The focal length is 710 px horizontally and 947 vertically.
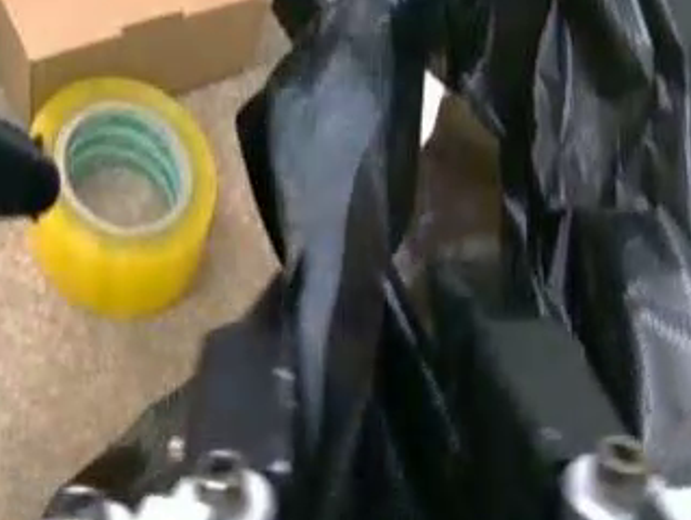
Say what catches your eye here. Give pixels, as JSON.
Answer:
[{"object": "garbage bag", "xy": [583, 219]}]

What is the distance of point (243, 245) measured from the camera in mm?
509

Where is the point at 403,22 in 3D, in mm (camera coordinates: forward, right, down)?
(121, 10, -30)

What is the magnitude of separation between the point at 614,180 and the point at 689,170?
0.050ft

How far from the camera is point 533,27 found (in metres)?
0.17

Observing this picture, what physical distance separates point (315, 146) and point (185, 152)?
1.243 feet

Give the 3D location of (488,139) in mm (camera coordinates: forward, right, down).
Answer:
(168, 33, -21)

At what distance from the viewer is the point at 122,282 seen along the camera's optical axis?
1.402 ft

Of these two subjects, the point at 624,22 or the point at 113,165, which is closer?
the point at 624,22

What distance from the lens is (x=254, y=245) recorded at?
0.51 metres

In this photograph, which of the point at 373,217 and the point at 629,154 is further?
the point at 629,154

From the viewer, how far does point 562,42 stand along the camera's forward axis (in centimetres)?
16.7

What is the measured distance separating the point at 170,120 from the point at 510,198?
358 mm

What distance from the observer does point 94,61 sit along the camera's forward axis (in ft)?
1.53

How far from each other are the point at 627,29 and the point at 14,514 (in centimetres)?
34.4

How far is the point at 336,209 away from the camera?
107mm

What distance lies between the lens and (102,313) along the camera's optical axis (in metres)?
0.44

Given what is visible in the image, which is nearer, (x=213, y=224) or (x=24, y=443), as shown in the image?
(x=24, y=443)
